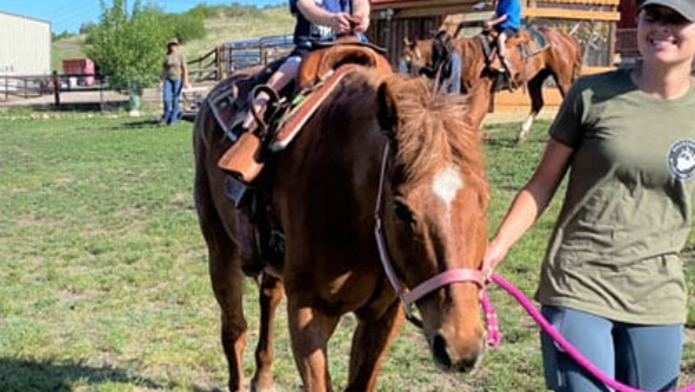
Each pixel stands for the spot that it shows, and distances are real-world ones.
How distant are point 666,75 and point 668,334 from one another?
78 centimetres

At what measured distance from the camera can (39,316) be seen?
696 cm

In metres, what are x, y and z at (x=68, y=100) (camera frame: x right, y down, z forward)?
(-12.18, -4.16, 40.27)

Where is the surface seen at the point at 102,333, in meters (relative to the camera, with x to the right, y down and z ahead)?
(-1.74, 0.98, 6.47)

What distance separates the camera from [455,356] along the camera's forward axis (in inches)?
99.1

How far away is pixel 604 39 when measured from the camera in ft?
75.8

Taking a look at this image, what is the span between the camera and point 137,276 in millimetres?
7986

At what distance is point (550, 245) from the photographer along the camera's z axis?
287cm

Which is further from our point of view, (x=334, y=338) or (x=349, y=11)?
(x=334, y=338)

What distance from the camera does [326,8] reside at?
4539 millimetres

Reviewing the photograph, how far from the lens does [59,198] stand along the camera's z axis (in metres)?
12.4

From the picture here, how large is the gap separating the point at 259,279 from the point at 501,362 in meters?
1.65

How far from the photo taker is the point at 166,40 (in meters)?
36.0

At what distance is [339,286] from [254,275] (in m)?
1.10

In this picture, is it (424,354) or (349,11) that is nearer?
(349,11)

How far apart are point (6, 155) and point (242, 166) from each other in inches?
613

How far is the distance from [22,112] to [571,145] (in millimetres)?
31845

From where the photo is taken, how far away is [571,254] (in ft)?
9.05

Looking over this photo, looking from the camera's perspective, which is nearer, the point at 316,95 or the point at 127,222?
the point at 316,95

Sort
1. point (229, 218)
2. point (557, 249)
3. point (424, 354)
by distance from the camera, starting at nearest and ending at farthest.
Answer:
1. point (557, 249)
2. point (229, 218)
3. point (424, 354)

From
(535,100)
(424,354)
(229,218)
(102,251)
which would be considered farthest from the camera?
(535,100)

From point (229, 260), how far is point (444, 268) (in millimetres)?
2599

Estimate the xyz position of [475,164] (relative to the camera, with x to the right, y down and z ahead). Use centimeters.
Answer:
(39, -9, 274)
